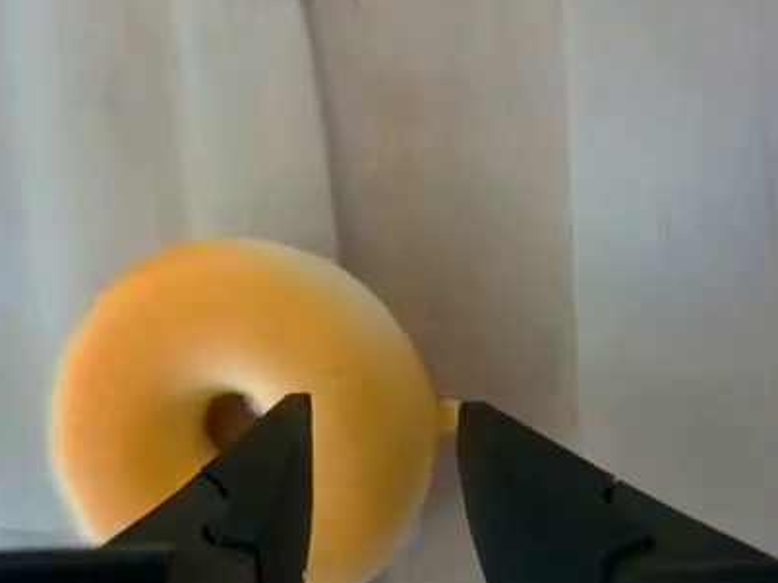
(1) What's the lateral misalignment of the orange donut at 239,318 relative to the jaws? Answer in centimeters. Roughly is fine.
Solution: 3cm left
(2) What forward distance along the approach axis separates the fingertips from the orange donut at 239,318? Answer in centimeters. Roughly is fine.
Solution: 2cm
